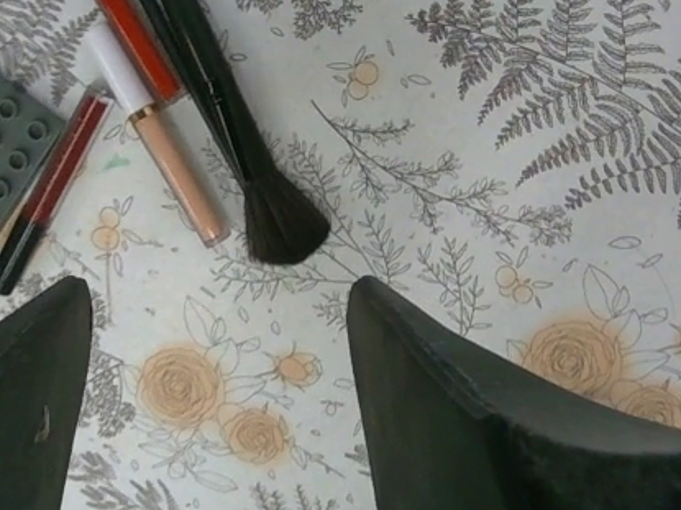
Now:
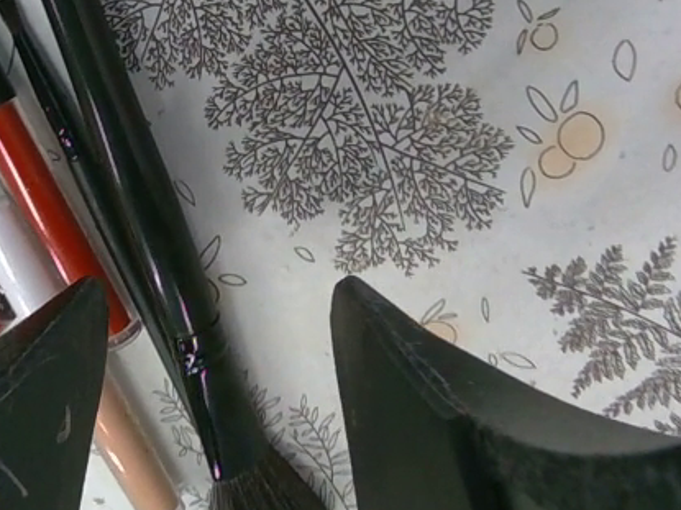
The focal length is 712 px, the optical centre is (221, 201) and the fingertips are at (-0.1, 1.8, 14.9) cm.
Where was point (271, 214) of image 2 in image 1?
[253, 9]
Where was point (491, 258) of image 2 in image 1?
[384, 12]
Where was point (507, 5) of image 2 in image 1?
out of view
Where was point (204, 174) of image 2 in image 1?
out of view
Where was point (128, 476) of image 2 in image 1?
[193, 210]
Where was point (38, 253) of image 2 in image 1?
[127, 62]
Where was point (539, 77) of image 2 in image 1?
out of view
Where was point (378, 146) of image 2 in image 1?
out of view
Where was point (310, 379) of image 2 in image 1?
[296, 119]
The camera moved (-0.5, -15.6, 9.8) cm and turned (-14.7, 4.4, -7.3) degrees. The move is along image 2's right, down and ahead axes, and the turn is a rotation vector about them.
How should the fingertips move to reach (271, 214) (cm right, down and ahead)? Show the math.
Match in image 1: (253, 9)
Lens distortion: small
Without the rotation = (253, 9) rotated by (14.7, -4.4, 7.3) degrees = (238, -203)
Disparity in y = -203 - 214 = -417 px
Pixels from centre = -203 - 201 = -404 px
Depth = (focal length * move down - pixels from centre * move ahead) / disparity = (712 * (-15.6) - (-404) * 9.8) / (-417) = (-11107.2 - (-3959.2)) / (-417) = -7148 / (-417) = 17.1 cm
Right of the camera = (x - centre x) * depth / focal length = (271 - 221) * 17.1 / 712 = 1.2 cm
Down from the camera = (y - centre y) * depth / focal length = (214 - 201) * 17.1 / 712 = 0.3 cm
From the fingertips = (right, down, depth) - fingertips = (1.2, 0.3, 17.1) - (-0.1, 1.8, 14.9) = (1.3, -1.5, 2.2) cm
Between the fingers? no
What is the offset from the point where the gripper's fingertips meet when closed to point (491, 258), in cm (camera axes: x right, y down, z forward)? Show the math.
Match in image 1: (384, 12)
Lens distortion: small
Without the rotation = (384, 12) rotated by (14.7, -4.4, 7.3) degrees = (378, -175)
Disparity in y = -175 - 258 = -433 px
Pixels from centre = -175 - 201 = -376 px
Depth = (focal length * move down - pixels from centre * move ahead) / disparity = (712 * (-15.6) - (-376) * 9.8) / (-433) = (-11107.2 - (-3684.8)) / (-433) = -7422.4 / (-433) = 17.1 cm
Right of the camera = (x - centre x) * depth / focal length = (491 - 221) * 17.1 / 712 = 6.5 cm
Down from the camera = (y - centre y) * depth / focal length = (258 - 201) * 17.1 / 712 = 1.4 cm
From the fingertips = (right, down, depth) - fingertips = (6.5, 1.4, 17.1) - (-0.1, 1.8, 14.9) = (6.6, -0.4, 2.2) cm
Between the fingers? no
